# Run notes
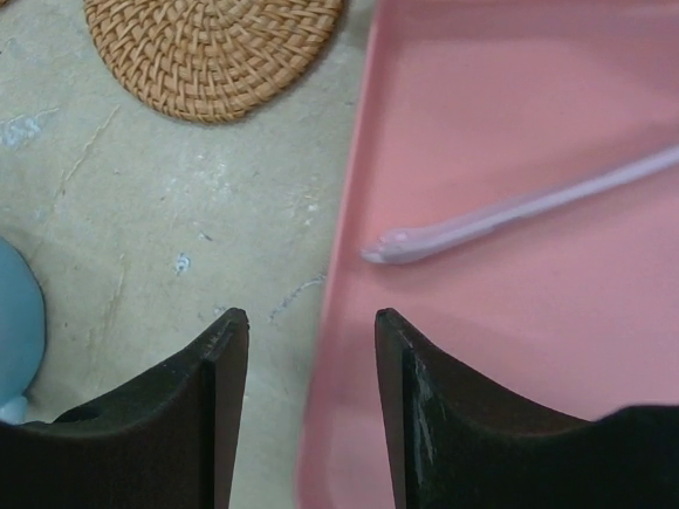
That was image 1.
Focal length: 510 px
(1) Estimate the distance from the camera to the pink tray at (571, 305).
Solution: 17.0 cm
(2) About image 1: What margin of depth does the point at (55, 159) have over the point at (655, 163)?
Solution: 3.0 cm
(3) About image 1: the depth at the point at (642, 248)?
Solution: 16.6 cm
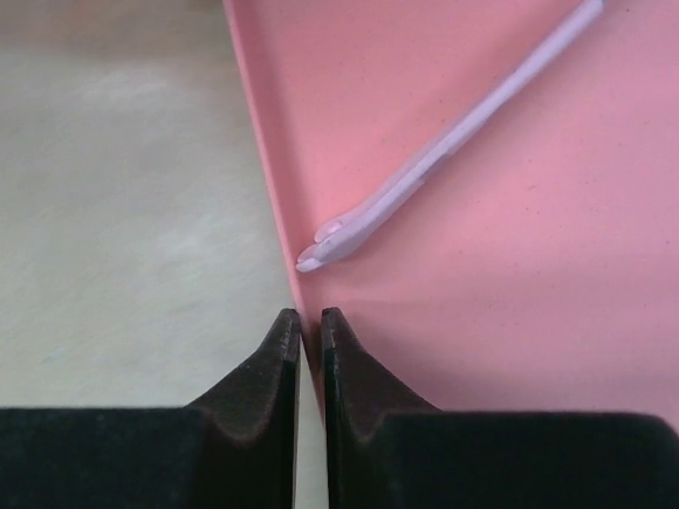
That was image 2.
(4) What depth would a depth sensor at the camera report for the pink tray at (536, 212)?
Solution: 14.6 cm
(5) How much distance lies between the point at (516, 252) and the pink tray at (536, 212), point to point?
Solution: 1.2 cm
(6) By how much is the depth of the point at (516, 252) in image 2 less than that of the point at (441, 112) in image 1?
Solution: 2.7 cm
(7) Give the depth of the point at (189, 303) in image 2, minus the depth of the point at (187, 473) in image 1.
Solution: 8.4 cm
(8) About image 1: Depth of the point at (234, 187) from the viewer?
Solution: 18.5 cm
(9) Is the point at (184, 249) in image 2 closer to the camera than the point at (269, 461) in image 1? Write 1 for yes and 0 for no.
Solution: 1
